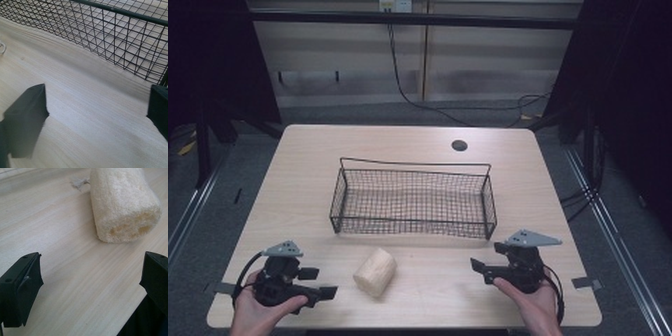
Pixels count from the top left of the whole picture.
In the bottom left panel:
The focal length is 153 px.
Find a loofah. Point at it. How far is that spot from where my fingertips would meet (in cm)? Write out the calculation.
Where the fingertips would meet: at (90, 262), depth ~ 11.4 cm
Loofah: at (122, 201), depth ~ 13.1 cm
Ahead = object depth - fingertip depth = 13.1 - 11.4 = 1.7 cm
Right of the fingertips ~ 3.0 cm
Down from the fingertips ~ -5.1 cm
Straight-line distance = sqrt(ahead**2 + right**2 + down**2) = sqrt(1.7**2 + 3.0**2 + (-5.1)**2) = 6.2 cm
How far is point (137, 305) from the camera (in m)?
0.165
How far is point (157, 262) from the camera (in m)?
0.083
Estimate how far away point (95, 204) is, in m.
0.157
